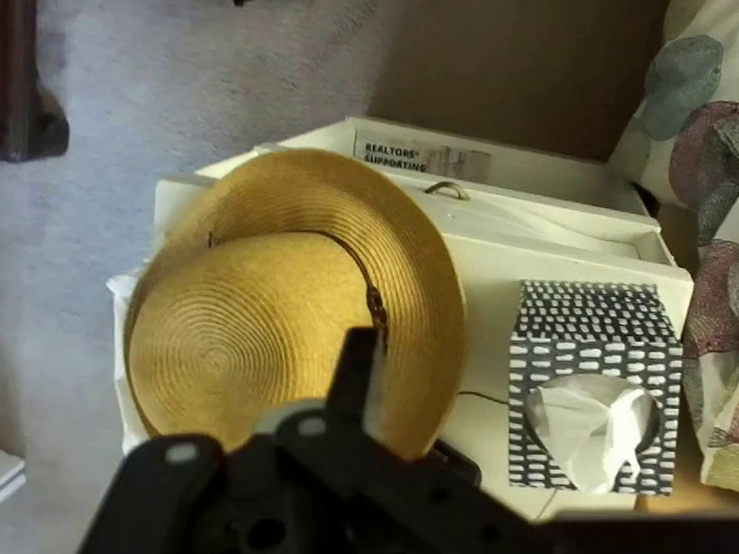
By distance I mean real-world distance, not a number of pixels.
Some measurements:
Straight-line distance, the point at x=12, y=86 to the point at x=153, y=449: 135.4 cm.
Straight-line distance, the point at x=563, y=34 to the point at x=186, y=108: 68.0 cm.
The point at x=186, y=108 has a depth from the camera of 135.9 cm.
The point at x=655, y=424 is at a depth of 48.8 cm.
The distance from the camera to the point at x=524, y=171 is 113.1 cm.
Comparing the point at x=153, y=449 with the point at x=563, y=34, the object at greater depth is the point at x=563, y=34.
